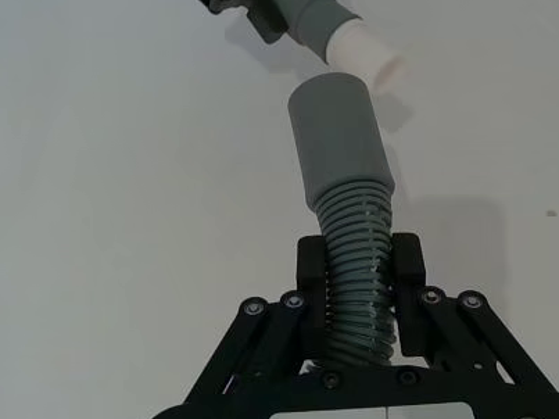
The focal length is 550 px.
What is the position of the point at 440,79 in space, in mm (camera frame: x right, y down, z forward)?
(94, -76, 307)

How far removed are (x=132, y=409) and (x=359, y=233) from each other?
0.441 feet

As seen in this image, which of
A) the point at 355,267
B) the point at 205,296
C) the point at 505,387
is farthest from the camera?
the point at 205,296

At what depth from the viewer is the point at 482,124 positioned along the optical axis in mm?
286

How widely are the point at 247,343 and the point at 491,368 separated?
61 mm

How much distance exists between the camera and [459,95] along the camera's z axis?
0.981ft

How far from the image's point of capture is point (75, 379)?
9.62 inches

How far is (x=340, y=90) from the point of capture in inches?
6.75

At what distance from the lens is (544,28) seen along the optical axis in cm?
32.3

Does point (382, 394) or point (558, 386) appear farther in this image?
point (558, 386)

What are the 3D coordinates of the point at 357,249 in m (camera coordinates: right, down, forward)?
(0.023, 0.012, 0.159)

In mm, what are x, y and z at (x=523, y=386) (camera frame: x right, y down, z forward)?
(51, 37, 110)

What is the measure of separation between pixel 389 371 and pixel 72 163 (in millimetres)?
243

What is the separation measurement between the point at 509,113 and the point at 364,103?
0.154m

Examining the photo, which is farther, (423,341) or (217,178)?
(217,178)

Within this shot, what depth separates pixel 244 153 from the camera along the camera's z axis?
298 mm

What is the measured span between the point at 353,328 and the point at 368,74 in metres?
0.101

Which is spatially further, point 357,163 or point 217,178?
point 217,178

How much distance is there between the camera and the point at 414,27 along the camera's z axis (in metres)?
0.335

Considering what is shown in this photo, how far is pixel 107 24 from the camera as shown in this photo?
0.369 meters

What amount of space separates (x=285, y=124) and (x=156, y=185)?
0.253 ft

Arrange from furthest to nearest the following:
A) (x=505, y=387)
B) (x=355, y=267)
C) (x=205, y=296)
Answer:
(x=205, y=296), (x=355, y=267), (x=505, y=387)

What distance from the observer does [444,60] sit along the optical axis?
31.6 centimetres
